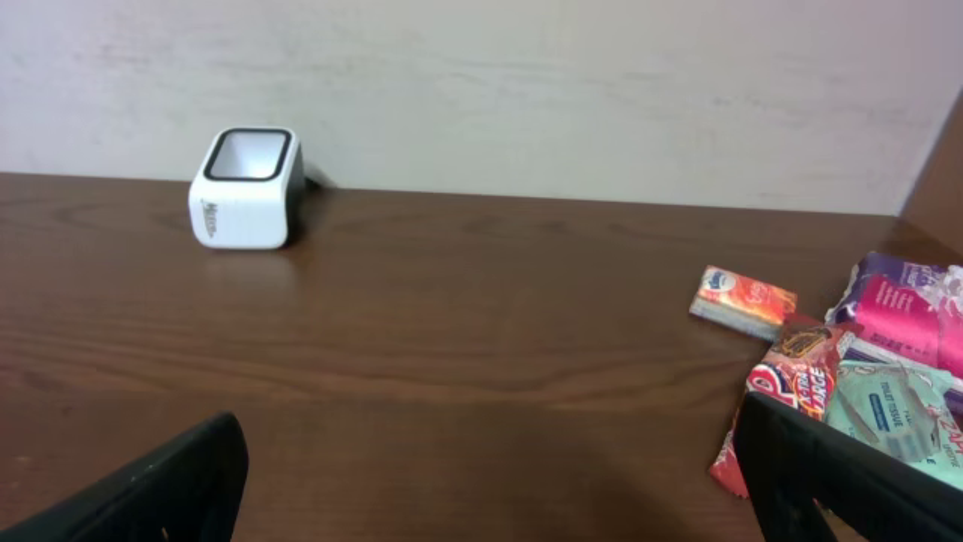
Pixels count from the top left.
Compute the distance along the gripper's forward axis from the finger tips to the scanner. Measure in centimeters. Roughly is fine.
Answer:
35
Test item: indicate whether the scanner is located left or right of the gripper.
Answer:
left
